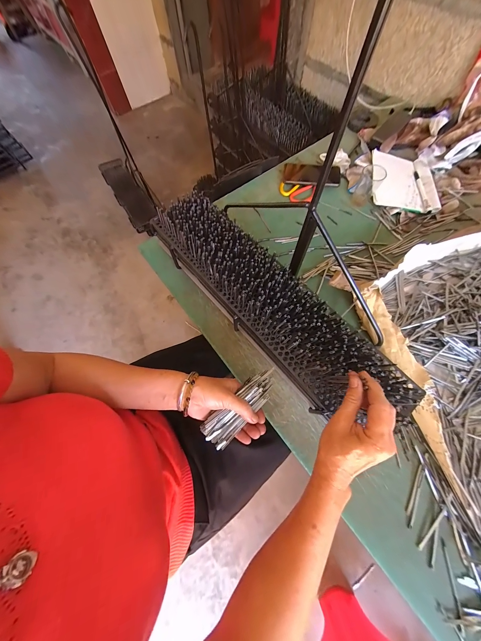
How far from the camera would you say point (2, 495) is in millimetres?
162

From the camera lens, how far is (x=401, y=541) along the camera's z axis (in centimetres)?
35.0

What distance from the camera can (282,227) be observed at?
0.579 m

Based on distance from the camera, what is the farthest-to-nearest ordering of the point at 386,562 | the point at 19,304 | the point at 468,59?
the point at 19,304
the point at 468,59
the point at 386,562

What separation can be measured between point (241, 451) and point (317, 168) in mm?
782

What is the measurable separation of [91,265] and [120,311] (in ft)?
1.397

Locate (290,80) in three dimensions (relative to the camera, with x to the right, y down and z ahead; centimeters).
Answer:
(22.4, -108.4, 97.5)

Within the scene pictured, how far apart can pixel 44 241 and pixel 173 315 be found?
1.147m

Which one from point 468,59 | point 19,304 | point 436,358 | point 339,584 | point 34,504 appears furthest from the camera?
point 19,304

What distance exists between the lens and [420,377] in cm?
39.9

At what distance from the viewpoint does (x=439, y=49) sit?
0.676 m

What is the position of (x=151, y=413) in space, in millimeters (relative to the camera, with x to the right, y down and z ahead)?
(-160, 167, 390)

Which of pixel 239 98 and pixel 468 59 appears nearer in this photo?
pixel 468 59

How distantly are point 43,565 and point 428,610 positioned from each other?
52.0 cm

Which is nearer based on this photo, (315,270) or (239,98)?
(315,270)

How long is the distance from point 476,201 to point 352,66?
78.8cm

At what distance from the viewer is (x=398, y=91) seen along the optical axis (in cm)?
80.4

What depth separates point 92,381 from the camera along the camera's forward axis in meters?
0.310

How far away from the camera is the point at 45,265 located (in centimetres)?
137.5

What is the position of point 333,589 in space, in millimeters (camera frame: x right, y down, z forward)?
(333, 961, 774)

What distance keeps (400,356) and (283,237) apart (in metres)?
0.389

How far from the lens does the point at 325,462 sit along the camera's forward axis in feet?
0.832

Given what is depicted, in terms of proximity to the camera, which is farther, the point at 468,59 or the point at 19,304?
the point at 19,304
